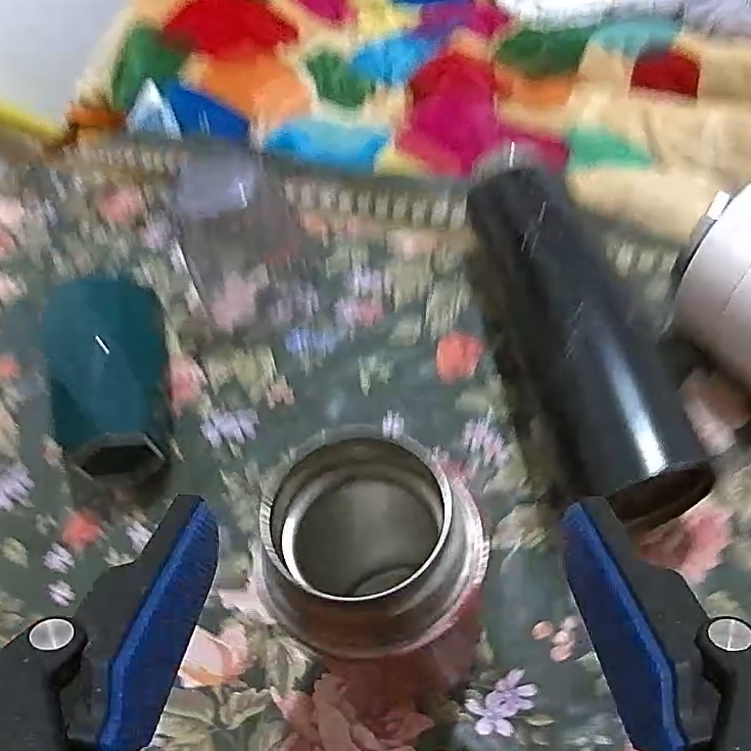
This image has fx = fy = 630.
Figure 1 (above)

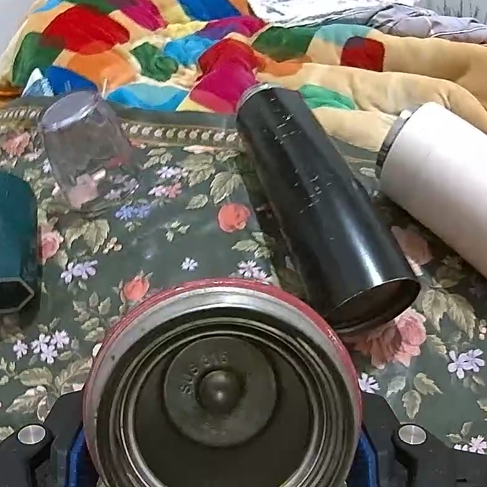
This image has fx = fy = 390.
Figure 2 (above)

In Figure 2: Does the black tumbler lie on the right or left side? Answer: right
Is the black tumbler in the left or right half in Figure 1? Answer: right
